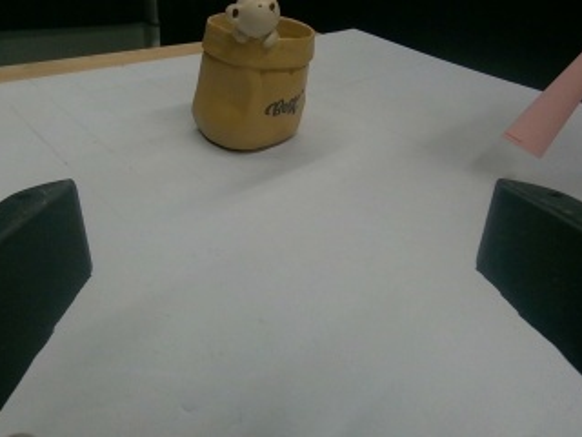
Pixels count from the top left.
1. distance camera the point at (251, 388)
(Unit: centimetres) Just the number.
14.5
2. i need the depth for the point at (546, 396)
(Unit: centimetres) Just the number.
16.6
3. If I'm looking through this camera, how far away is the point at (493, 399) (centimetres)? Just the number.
16.0
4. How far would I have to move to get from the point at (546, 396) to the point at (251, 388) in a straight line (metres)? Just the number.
0.120
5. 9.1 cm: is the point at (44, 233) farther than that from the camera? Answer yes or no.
No.
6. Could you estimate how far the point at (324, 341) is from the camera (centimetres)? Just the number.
16.8
